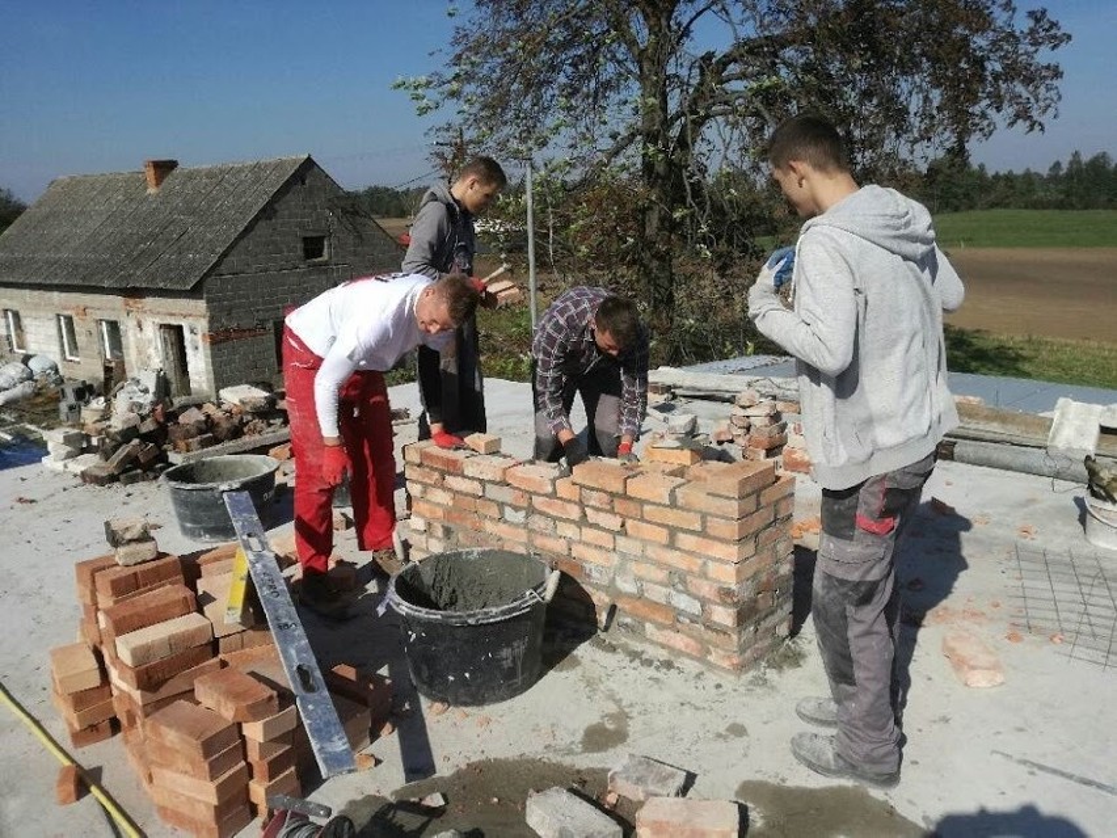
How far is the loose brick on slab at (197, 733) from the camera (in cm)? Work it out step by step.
Endpoints: (153, 713), (231, 746)
Actual span ≈ 25.8 cm
Apparent span = √((231 − 153)² + (746 − 713)²) = 85 px
Focal length ≈ 850 px
Distance from the camera = focal length × actual span ÷ apparent span = 850 × 25.8 ÷ 85 = 258.0 cm
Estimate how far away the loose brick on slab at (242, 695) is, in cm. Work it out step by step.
Endpoints: (200, 676), (272, 715)
Actual span ≈ 25.8 cm
Apparent span = √((272 − 200)² + (715 − 676)²) = 82 px
Distance from the camera = focal length × actual span ÷ apparent span = 850 × 25.8 ÷ 82 = 267.4 cm
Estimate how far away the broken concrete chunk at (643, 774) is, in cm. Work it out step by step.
Endpoints: (612, 769), (683, 793)
Actual span ≈ 23.8 cm
Apparent span = √((683 − 612)² + (793 − 769)²) = 75 px
Distance from the camera = focal length × actual span ÷ apparent span = 850 × 23.8 ÷ 75 = 269.7 cm
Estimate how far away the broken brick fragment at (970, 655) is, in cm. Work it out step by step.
Endpoints: (952, 629), (991, 687)
Actual span ≈ 27.3 cm
Apparent span = √((991 − 952)² + (687 − 629)²) = 70 px
Distance from the camera = focal length × actual span ÷ apparent span = 850 × 27.3 ÷ 70 = 331.5 cm
